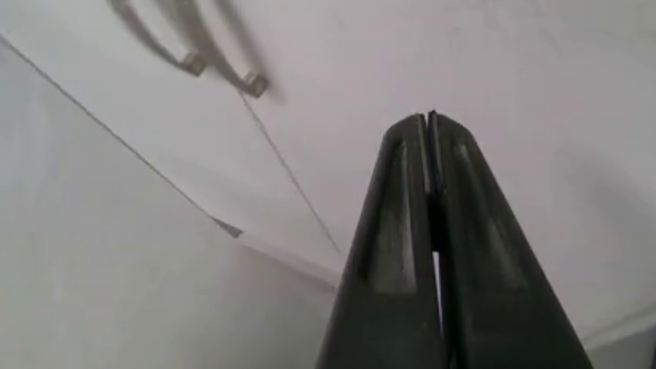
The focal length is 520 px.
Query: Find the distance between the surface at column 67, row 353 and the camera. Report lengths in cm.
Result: approximately 100.9 centimeters
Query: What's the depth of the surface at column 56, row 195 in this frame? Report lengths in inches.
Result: approximately 44.6 inches
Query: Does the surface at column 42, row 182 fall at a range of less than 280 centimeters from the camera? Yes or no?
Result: yes
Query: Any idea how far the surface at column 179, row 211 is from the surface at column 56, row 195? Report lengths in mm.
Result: approximately 279 millimeters
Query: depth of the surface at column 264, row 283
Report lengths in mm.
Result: approximately 950 millimeters
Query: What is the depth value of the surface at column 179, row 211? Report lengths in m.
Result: approximately 1.054 meters
